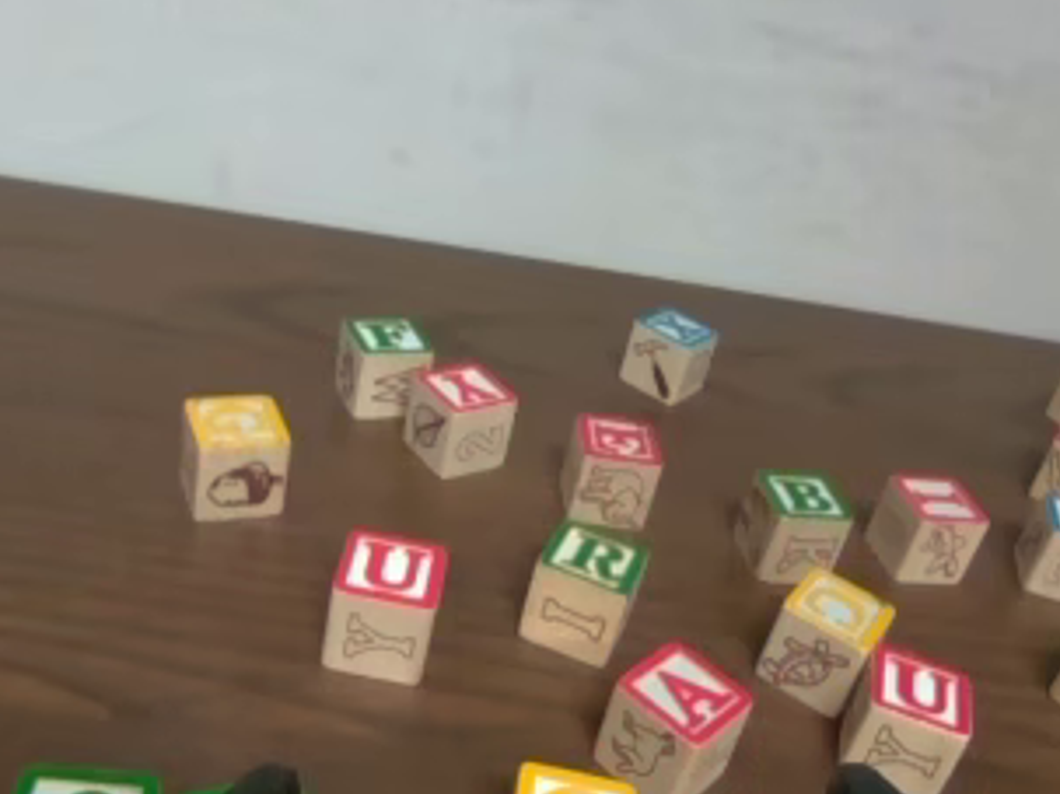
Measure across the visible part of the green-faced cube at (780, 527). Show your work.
Physical size ≈ 4.1 cm
Opposite edges: (736, 524), (847, 532)
Size in the image = √((847 − 736)² + (532 − 524)²) = 111 px
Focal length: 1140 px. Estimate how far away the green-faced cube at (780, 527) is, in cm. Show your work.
Distance = focal length × physical size ÷ size in the image = 1140 × 4.1 ÷ 111 = 42.1 cm
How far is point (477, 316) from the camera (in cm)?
55.3
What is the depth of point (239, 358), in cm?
47.3
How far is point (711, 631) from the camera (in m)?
0.387
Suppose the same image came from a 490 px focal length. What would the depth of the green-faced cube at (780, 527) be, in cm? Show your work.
Distance = focal length × physical size ÷ size in the image = 490 × 4.1 ÷ 111 = 18.1 cm
